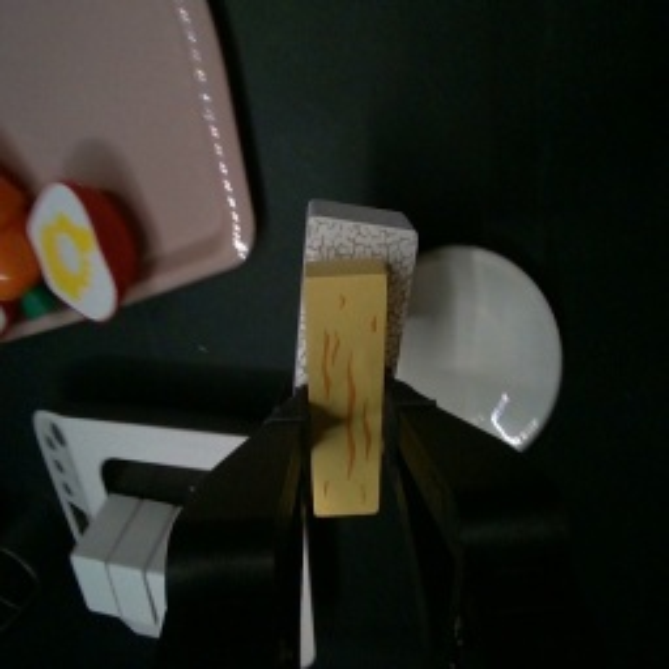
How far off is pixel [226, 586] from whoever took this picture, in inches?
2.8 in.
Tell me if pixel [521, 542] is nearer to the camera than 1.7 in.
No.
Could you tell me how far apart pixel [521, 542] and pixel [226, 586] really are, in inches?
2.0 in.
